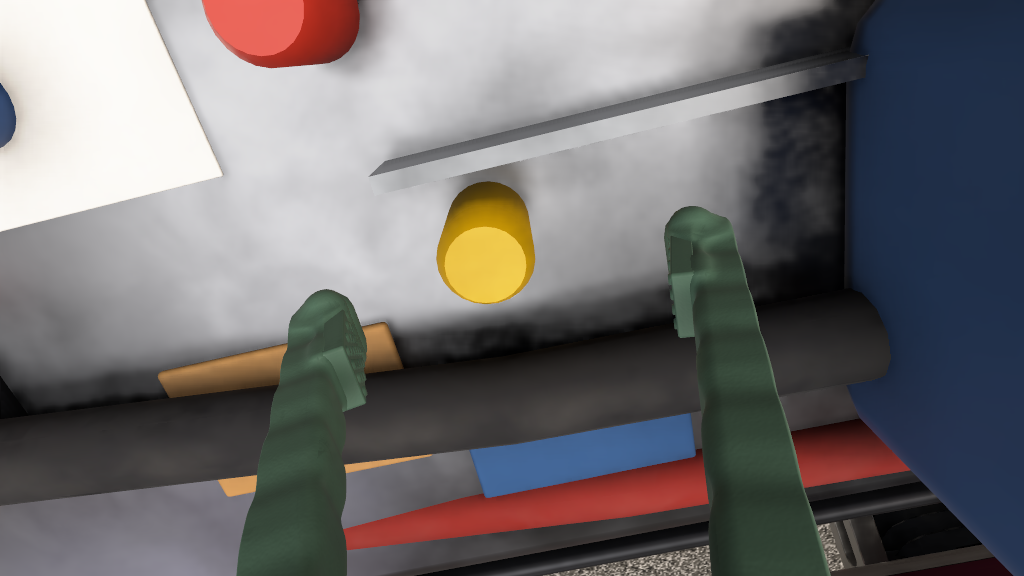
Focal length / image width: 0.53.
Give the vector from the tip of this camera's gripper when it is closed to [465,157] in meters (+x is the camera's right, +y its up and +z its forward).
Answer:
(-0.018, 0.052, 0.049)

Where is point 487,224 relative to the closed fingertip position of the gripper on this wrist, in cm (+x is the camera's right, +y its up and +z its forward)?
(-0.9, 2.3, 3.6)

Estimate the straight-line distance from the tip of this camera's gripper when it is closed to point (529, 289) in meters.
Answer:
0.112

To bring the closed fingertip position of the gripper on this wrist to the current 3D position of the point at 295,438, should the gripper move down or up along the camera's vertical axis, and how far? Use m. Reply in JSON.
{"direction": "down", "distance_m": 0.031}

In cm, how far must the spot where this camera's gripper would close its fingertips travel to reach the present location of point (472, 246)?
4.3

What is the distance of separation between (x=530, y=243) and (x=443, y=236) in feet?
0.113

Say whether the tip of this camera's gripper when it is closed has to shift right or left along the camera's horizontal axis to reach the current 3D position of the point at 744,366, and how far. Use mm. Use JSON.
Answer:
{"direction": "right", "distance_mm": 41}

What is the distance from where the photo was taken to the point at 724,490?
0.239 ft

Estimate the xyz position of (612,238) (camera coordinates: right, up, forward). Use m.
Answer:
(0.050, 0.025, 0.275)

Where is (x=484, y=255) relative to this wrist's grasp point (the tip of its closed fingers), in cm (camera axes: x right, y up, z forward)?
(-1.0, 1.1, 4.0)

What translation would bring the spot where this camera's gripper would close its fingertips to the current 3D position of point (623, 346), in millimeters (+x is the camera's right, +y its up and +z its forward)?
(53, -29, 84)

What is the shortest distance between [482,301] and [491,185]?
0.063 m

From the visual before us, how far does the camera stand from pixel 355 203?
265 millimetres

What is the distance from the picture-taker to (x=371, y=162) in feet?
0.844

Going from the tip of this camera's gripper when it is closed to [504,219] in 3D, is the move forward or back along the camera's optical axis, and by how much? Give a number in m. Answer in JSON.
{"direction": "forward", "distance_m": 0.040}

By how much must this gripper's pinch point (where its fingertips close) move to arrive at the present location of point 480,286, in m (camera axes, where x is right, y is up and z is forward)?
(-0.012, -0.001, 0.045)

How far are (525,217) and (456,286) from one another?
46 millimetres

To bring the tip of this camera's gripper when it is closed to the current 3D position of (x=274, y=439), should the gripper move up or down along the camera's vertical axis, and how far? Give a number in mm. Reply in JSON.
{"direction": "down", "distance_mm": 31}

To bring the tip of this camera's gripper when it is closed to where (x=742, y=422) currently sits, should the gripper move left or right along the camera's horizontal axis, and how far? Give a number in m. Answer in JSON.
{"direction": "right", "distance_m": 0.035}

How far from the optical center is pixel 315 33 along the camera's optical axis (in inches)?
7.33
